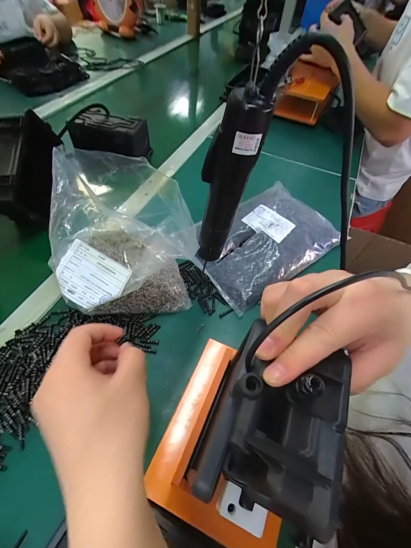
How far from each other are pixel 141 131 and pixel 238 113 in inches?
18.31

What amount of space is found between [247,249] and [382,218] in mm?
866

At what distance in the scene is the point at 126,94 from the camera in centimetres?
152.0

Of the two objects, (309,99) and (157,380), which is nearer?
(157,380)

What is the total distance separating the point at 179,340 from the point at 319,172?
22.35 inches

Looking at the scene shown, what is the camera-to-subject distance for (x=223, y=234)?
29.7 cm

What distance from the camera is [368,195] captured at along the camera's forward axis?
2.786 ft

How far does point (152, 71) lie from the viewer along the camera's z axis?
1325mm

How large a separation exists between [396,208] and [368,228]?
15.7cm

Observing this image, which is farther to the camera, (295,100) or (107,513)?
(295,100)

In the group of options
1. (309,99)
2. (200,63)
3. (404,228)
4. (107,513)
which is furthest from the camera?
(200,63)

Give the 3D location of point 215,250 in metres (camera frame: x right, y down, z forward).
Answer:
(0.012, -0.029, 0.321)

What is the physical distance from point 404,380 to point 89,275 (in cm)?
33.2

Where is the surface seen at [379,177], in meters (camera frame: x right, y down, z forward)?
(0.534, -0.297, 0.789)

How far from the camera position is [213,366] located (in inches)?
13.00

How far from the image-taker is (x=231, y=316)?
0.394 m

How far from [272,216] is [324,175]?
309mm

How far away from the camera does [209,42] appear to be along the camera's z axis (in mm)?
1896

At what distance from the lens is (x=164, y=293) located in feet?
1.222

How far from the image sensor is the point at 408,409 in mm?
183

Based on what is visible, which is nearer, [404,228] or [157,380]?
[157,380]

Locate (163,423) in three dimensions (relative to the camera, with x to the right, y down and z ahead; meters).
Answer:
(-0.051, 0.178, 0.305)

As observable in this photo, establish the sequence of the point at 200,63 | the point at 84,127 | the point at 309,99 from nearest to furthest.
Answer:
the point at 84,127, the point at 309,99, the point at 200,63
